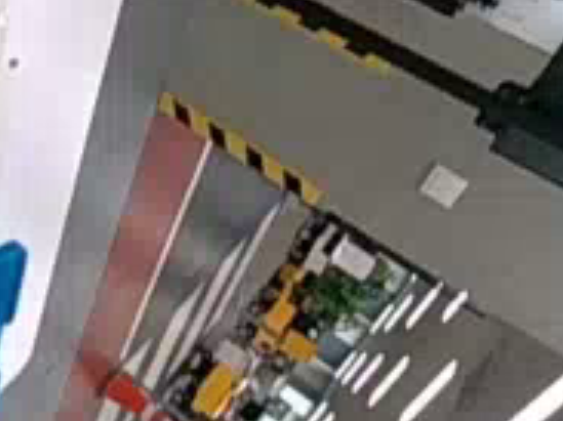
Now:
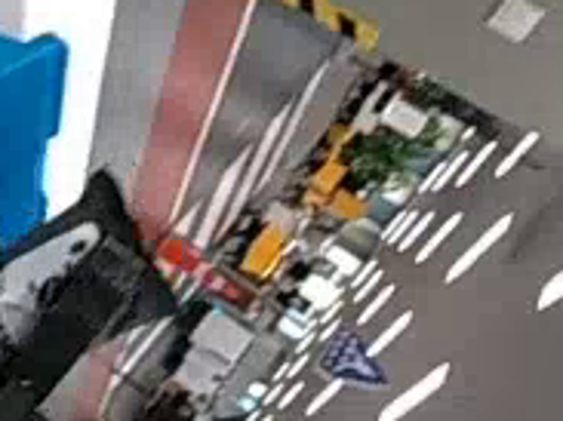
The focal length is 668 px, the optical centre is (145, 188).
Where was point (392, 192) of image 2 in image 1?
[343, 332]
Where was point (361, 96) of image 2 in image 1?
[311, 238]
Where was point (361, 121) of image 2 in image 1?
[312, 261]
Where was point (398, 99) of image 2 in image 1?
[346, 242]
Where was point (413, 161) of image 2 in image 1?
[363, 302]
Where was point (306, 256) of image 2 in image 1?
[258, 396]
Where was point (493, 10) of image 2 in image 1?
[424, 178]
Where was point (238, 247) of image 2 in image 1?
[188, 386]
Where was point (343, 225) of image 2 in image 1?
[294, 366]
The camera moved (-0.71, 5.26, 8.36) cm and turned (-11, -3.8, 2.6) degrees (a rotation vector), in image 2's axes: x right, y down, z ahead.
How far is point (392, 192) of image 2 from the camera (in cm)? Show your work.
Match in image 1: (343, 332)
Lens distortion: small
Corrected for the turn = (343, 332) rotated by (11, 3.8, -2.6) degrees = (391, 193)
Shift in x = 391 - 392 = -1 px, too small to triangulate
Estimated depth: about 988.9 cm
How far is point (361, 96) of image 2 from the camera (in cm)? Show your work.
Match in image 1: (311, 238)
Lens distortion: small
Corrected for the turn = (311, 238) rotated by (11, 3.8, -2.6) degrees = (359, 100)
Shift in y = 100 - 96 = 4 px, too small to triangulate
Estimated depth: about 980.6 cm
